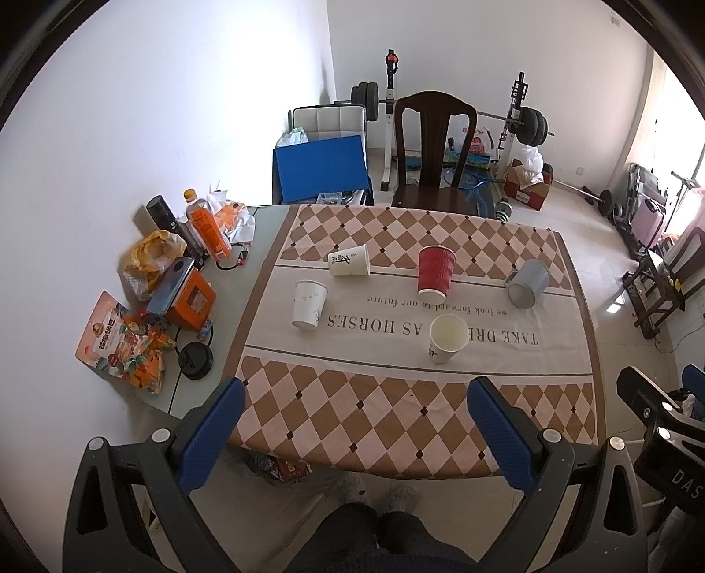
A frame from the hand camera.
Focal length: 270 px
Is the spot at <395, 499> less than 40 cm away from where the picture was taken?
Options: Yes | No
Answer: No
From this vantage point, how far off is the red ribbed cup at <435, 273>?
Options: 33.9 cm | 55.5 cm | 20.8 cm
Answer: 55.5 cm
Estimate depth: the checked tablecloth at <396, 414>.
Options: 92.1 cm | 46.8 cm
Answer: 46.8 cm
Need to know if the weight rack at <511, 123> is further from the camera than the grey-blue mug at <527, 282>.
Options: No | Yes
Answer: Yes
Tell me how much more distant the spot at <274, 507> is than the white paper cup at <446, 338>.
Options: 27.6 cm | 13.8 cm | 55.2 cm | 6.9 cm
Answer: 13.8 cm
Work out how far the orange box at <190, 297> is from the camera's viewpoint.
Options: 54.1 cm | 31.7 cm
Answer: 54.1 cm
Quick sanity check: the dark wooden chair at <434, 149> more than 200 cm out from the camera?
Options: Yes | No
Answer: No
